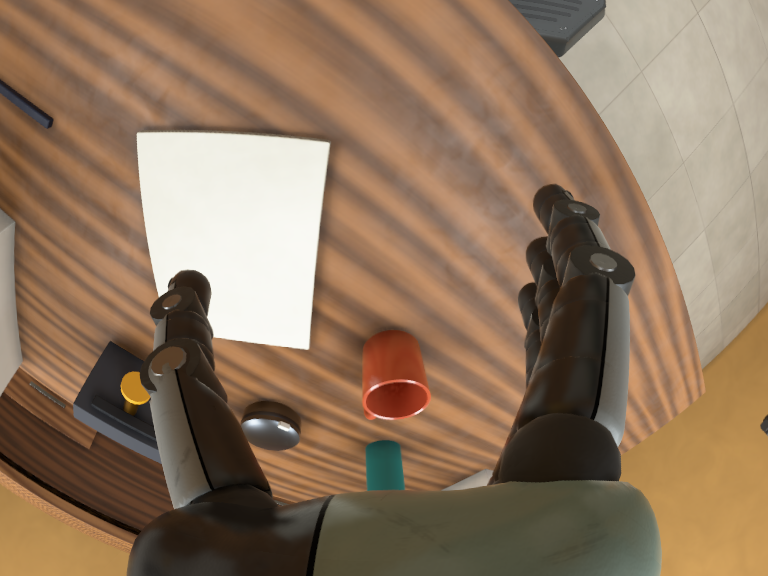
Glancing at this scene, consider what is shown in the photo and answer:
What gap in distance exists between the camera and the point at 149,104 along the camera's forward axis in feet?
0.833

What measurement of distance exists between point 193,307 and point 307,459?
0.635 metres

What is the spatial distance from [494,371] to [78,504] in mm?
1853

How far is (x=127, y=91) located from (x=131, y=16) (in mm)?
79

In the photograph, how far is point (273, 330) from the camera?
0.412 metres

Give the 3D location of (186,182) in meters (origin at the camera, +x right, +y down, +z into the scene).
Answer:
(-0.196, -0.104, 0.296)

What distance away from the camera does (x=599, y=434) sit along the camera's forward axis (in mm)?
39

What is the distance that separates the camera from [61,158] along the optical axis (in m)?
0.263

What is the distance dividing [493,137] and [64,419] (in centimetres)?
192.5

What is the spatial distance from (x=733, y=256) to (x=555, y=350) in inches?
102.19

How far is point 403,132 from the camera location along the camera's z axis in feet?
0.981

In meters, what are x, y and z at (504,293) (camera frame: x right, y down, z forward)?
(0.150, 0.007, 0.417)

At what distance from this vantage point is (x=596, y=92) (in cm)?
94.4

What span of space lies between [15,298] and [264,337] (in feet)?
1.639

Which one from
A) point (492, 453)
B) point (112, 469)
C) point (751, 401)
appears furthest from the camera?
point (751, 401)

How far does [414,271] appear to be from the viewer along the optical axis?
15.34 inches

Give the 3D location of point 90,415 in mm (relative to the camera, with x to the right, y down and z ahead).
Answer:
(-402, 175, 334)

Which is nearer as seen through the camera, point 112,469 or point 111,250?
point 111,250

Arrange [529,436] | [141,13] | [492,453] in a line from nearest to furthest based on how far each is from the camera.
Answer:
[529,436]
[141,13]
[492,453]

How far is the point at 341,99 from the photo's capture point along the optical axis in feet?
0.910

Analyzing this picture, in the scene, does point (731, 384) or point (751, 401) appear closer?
point (751, 401)

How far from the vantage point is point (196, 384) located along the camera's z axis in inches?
3.10

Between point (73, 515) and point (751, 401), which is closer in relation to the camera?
point (73, 515)
